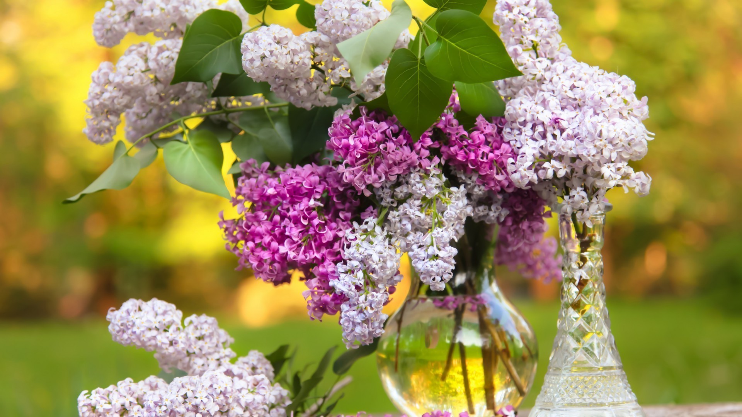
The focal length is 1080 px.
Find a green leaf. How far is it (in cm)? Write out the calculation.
Position in the image: (467, 50)
Endpoints: (436, 28), (521, 74)
Apparent size = sqrt((521 - 436)**2 + (74 - 28)**2) = 97 px
Real size ~ 7.6 cm
Distance from the camera = focal length * real size / apparent size = 1080 * 7.6 / 97 = 84.6 cm
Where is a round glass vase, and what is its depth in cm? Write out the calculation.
Position in the image: (458, 344)
Endpoints: (404, 412), (501, 292)
Apparent size = sqrt((501 - 404)**2 + (412 - 292)**2) = 154 px
Real size ~ 13.9 cm
Distance from the camera = focal length * real size / apparent size = 1080 * 13.9 / 154 = 97.5 cm
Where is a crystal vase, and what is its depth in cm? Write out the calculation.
Position in the image: (584, 336)
Endpoints: (581, 222), (585, 416)
Apparent size = sqrt((585 - 581)**2 + (416 - 222)**2) = 194 px
Real size ~ 16.0 cm
Distance from the camera = focal length * real size / apparent size = 1080 * 16.0 / 194 = 89.1 cm
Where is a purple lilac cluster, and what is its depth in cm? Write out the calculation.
Position in the image: (293, 226)
Endpoints: (263, 162), (332, 312)
Apparent size = sqrt((332 - 263)**2 + (312 - 162)**2) = 165 px
Real size ~ 13.5 cm
Distance from the camera = focal length * real size / apparent size = 1080 * 13.5 / 165 = 88.4 cm
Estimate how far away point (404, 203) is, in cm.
86.3
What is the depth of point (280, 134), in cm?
96.7
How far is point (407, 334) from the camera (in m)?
0.972
